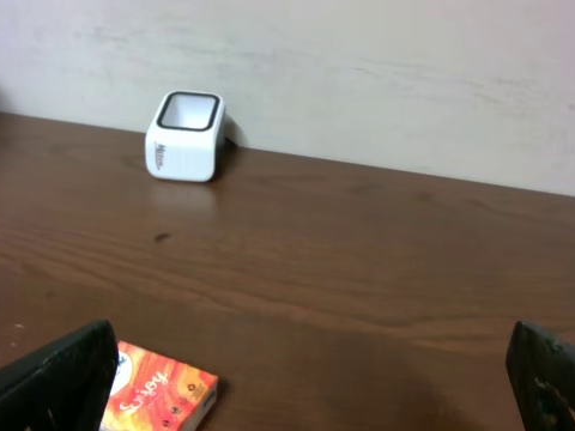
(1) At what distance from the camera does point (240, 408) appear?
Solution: Judging by eye, point (240, 408) is 25.3 cm from the camera.
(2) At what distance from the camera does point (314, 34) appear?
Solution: Judging by eye, point (314, 34) is 52.6 cm from the camera.
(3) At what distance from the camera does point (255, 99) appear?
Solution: Judging by eye, point (255, 99) is 58.9 cm from the camera.
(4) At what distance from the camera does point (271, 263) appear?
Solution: Judging by eye, point (271, 263) is 38.3 cm from the camera.
